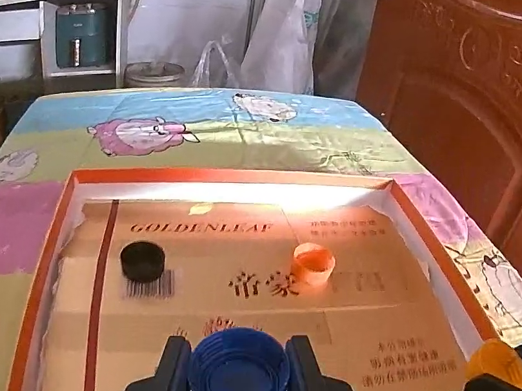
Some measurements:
1. If the arm is centered on the blue cap seen at 238,372 and needs to be centered on the black cap seen at 141,258, does it move right or left in the camera view?
left
2. When the wrist drifts left in the image from above the black cap seen at 141,258, is it going toward or away from the blue cap seen at 238,372?
away from
